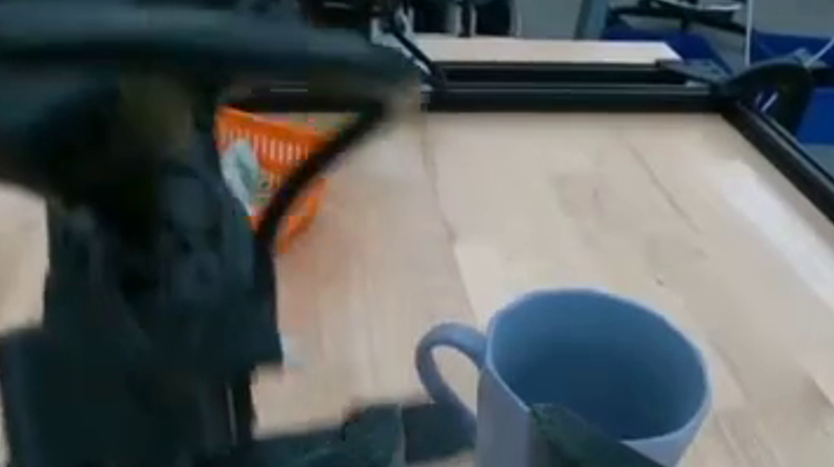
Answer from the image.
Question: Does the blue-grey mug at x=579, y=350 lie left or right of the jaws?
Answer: Right

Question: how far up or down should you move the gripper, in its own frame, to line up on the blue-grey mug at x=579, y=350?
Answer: Down: 8.0cm

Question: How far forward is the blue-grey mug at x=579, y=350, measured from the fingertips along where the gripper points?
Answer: 21.0cm

